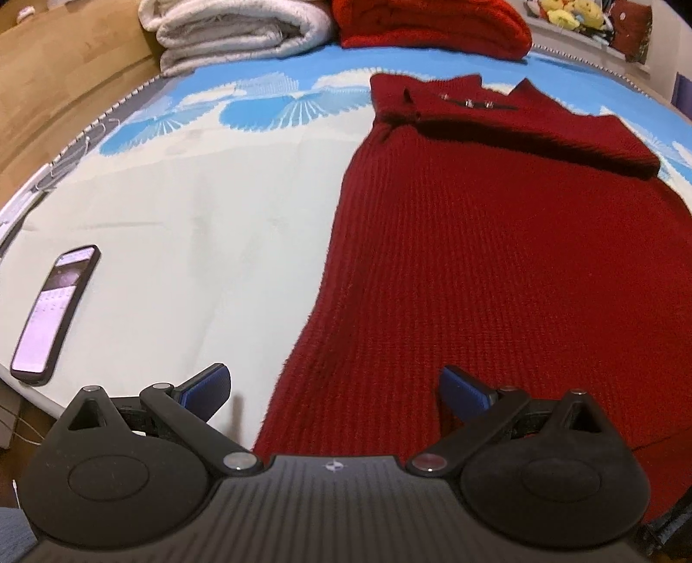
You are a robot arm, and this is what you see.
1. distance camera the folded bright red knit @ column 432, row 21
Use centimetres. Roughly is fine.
63
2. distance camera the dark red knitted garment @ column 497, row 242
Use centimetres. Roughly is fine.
23
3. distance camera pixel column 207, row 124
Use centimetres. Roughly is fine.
45
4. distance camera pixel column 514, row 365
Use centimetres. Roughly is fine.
16
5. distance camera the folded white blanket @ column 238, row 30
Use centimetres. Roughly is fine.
67
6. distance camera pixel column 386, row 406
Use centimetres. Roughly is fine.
16
